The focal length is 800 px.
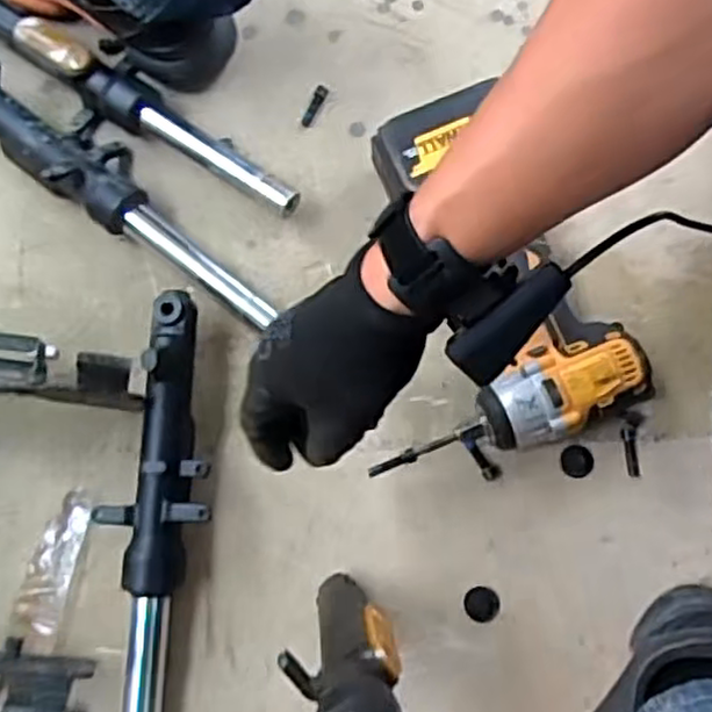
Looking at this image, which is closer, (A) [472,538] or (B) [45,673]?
(B) [45,673]

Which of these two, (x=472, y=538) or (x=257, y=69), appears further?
(x=257, y=69)

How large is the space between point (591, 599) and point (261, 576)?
9.43 inches

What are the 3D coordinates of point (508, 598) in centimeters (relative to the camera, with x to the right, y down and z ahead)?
(11.0, 17.5, 58.5)

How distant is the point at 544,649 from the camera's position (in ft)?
1.887

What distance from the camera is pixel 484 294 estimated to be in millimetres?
375

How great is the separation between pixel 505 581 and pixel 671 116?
0.383 metres

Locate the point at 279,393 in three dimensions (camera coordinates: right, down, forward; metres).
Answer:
(-0.040, 0.019, 0.422)

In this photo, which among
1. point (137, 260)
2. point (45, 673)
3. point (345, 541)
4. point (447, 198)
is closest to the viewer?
point (447, 198)

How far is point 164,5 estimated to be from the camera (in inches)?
22.40

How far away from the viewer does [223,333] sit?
638 millimetres

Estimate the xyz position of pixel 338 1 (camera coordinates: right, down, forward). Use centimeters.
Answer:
(-1.6, -31.8, 70.6)

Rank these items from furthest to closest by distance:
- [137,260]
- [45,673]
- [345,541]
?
[137,260], [345,541], [45,673]

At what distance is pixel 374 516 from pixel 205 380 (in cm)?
16.8

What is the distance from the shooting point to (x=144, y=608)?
1.925 ft

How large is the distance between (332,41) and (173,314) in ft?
0.955

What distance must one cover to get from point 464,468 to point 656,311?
19.8 centimetres

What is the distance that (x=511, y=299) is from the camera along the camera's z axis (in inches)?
14.94

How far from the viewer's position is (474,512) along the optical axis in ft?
1.972

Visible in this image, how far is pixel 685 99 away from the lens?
11.81 inches

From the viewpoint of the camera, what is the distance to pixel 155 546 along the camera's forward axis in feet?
1.860

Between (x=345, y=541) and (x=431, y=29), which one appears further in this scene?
(x=431, y=29)

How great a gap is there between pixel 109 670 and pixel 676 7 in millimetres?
551
